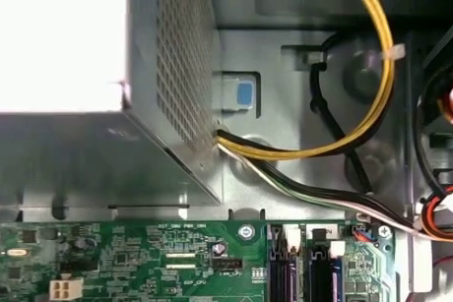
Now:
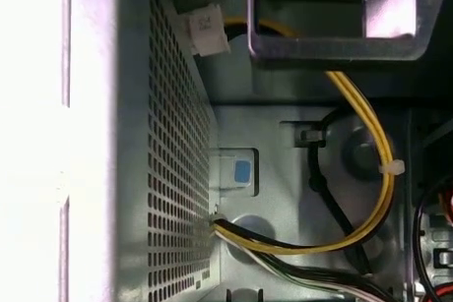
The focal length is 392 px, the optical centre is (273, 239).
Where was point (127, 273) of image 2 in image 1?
[138, 38]
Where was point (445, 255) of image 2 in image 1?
[445, 175]
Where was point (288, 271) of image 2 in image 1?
[289, 185]
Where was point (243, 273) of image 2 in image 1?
[245, 194]
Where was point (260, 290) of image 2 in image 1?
[262, 210]
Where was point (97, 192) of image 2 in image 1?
out of view
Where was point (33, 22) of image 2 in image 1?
out of view
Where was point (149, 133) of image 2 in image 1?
out of view
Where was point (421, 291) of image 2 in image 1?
[422, 210]
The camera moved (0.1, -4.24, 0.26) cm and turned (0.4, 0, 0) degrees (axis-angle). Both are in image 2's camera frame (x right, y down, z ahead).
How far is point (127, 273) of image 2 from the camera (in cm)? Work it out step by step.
Same point in image 1: (138, 38)
Lens distortion: small
Without the rotation = (138, 38) rotated by (-0.4, 0, 0) degrees = (138, 41)
Shift in y = 41 - 273 = -232 px
Pixels from centre = 41 - 239 = -198 px
Depth = (focal length * move down - pixels from centre * move ahead) / shift = (392 * (-4.24) - (-198) * 0.26) / (-232) = (-1662.08 - (-51.48)) / (-232) = -1610.6 / (-232) = 6.9 cm
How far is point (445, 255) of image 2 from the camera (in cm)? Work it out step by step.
Same point in image 1: (445, 175)
Lens distortion: small
Without the rotation = (445, 175) rotated by (-0.4, 0, 0) degrees = (445, 178)
Shift in y = 178 - 255 = -77 px
Pixels from centre = 178 - 239 = -61 px
Depth = (focal length * move down - pixels from centre * move ahead) / shift = (392 * (-4.24) - (-61) * 0.26) / (-77) = (-1662.08 - (-15.86)) / (-77) = -1646.22 / (-77) = 21.4 cm
